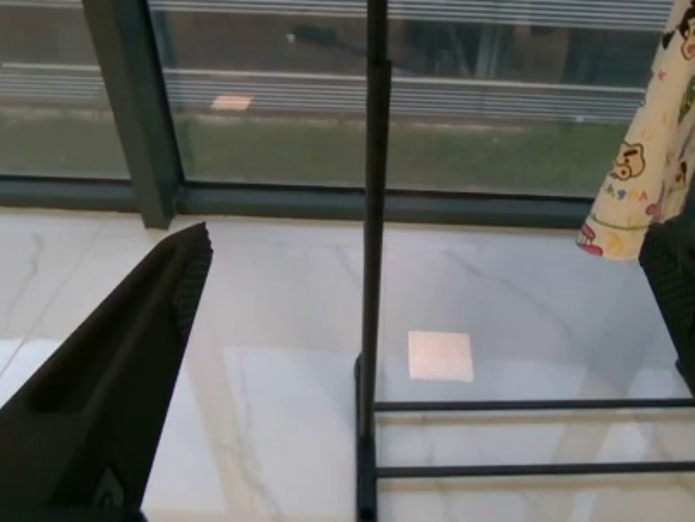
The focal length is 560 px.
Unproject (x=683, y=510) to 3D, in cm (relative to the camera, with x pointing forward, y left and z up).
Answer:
(93.1, -57.4, -42.6)

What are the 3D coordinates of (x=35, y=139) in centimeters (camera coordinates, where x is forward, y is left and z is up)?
(152.0, 81.3, 31.7)

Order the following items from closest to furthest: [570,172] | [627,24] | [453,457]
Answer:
[453,457]
[627,24]
[570,172]

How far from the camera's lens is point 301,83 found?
1391mm

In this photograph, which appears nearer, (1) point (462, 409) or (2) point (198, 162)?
(1) point (462, 409)

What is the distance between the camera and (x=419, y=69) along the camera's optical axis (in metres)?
1.34

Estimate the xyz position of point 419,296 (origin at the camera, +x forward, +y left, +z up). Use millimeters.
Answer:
(1290, -169, -81)

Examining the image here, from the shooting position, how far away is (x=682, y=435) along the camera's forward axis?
1.04 m

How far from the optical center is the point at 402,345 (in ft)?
3.91

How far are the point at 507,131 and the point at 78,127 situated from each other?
3.623 feet

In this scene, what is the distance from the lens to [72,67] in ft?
4.53

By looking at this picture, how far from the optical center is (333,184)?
1563 millimetres

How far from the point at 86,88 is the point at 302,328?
0.81 metres

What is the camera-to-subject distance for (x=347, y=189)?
1.55 meters

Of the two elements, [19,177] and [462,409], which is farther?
[19,177]

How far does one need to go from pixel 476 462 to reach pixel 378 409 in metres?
0.20

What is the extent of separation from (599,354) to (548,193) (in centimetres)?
54.1

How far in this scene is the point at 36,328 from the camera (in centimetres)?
124.0

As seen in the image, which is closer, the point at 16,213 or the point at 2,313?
the point at 2,313

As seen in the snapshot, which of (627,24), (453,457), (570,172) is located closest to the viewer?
(453,457)

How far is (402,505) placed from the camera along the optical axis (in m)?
0.94

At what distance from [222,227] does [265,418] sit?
58.0cm

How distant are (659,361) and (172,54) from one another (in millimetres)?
1294
